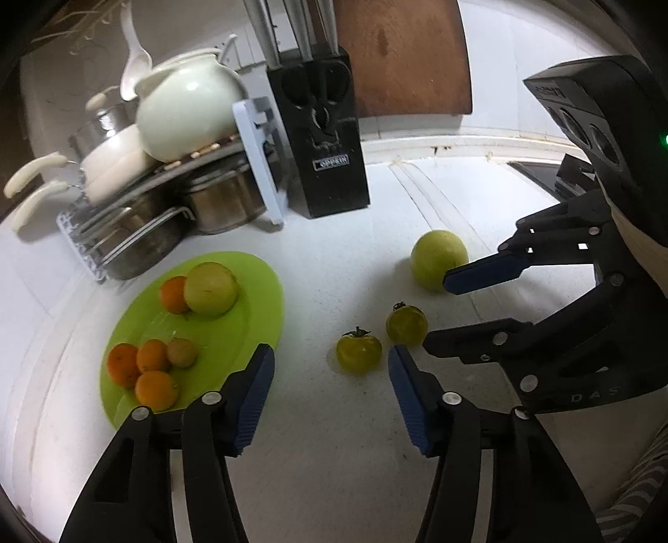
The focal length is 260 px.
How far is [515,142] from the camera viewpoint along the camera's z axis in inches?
15.36

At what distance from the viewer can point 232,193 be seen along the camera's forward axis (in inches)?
12.75

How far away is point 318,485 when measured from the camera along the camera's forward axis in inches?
4.53

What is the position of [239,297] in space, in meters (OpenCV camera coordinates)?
(-0.087, 0.013, 0.232)

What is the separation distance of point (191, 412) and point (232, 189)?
0.321m

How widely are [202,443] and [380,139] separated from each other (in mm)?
504

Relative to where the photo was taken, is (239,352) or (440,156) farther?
(440,156)

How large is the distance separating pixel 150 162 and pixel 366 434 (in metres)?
0.424

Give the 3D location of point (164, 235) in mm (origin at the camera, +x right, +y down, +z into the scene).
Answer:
(-263, -75, 340)

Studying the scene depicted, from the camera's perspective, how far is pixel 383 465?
11.8cm

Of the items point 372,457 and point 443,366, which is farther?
point 443,366

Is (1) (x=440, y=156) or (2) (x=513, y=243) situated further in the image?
(1) (x=440, y=156)

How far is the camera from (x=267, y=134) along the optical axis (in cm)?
28.6

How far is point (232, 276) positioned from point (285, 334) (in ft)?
0.236

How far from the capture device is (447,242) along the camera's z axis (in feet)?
0.588

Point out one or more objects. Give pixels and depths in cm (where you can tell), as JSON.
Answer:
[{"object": "brown cutting board", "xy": [401, 54]}, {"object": "large yellow-green fruit", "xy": [210, 288], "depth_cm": 19.9}, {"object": "large green fruit", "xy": [438, 259], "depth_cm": 17.9}, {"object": "white teapot", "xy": [183, 112], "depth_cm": 20.0}, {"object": "black knife block", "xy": [322, 138], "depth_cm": 26.4}, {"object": "green plate", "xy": [250, 292], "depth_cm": 22.6}]

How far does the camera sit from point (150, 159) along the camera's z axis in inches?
11.05

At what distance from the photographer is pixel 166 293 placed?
21.3cm
